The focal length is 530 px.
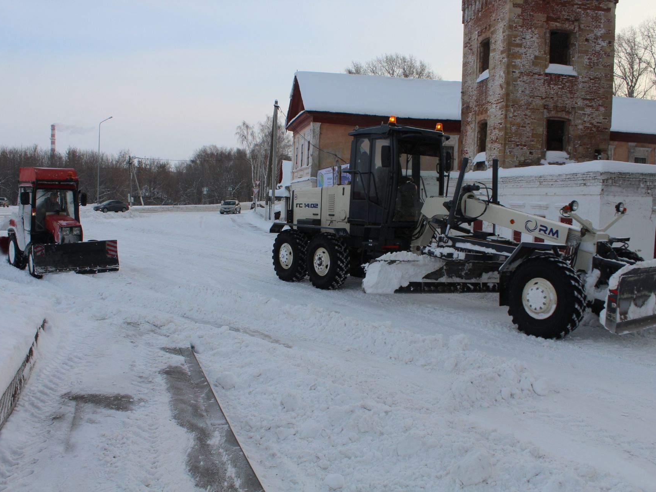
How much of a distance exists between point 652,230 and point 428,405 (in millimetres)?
11193

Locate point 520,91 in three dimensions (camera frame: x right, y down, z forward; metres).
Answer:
(6.62, -5.31, 18.27)

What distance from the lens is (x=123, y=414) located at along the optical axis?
4.30 metres

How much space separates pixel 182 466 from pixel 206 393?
1285mm

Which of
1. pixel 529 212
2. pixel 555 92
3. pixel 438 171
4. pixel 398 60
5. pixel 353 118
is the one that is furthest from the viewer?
pixel 398 60

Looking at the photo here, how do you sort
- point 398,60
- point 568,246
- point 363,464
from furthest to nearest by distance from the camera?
1. point 398,60
2. point 568,246
3. point 363,464

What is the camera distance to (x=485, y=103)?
1968 centimetres

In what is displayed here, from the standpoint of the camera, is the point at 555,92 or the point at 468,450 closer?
the point at 468,450

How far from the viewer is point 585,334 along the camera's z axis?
7.02 meters

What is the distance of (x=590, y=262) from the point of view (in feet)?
22.5

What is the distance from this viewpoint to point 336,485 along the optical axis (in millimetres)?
3295

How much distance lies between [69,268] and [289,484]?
9.19 meters

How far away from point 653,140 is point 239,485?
2934 cm

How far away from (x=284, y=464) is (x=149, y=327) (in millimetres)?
4182

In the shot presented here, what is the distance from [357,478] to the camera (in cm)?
337

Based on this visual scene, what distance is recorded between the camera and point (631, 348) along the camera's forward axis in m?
6.43

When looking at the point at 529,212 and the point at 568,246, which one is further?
the point at 529,212

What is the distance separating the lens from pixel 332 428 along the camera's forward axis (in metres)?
4.00

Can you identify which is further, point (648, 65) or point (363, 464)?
point (648, 65)

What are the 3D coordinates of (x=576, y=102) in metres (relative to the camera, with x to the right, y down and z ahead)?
(8.76, -5.05, 18.71)

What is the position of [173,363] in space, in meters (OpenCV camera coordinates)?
(-1.65, 1.25, 5.66)

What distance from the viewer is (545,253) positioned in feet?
23.0

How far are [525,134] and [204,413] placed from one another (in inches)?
666
